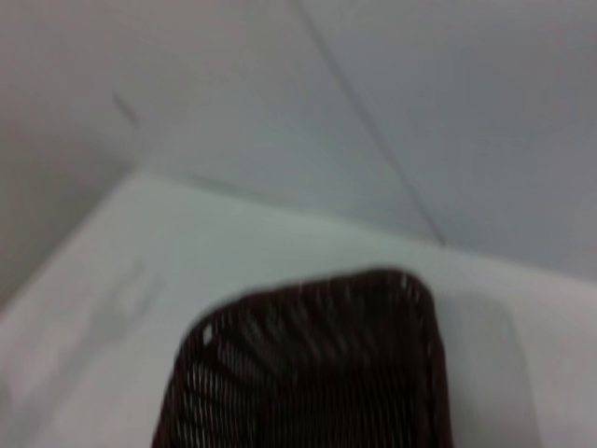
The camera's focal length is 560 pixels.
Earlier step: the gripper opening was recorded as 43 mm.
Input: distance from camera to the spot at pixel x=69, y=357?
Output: Roughly 27.9 inches.
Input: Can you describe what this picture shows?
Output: A blurry view of a dark, ribbed basket on a white surface, with pale walls behind it.
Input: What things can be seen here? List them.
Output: Dark basket, white surface, pale walls
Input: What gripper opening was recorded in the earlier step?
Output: The recorded gripper opening was 43 mm.
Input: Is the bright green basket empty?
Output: The basket is dark brown or black, not green.
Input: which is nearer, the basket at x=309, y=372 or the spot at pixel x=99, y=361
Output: The basket at x=309, y=372, by the look of it.
